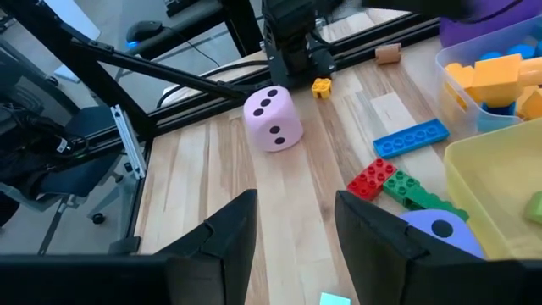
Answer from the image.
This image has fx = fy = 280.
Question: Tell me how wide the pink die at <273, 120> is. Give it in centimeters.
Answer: 8.4cm

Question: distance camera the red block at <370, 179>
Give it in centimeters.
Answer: 36.8cm

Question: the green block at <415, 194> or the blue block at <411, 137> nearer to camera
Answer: the green block

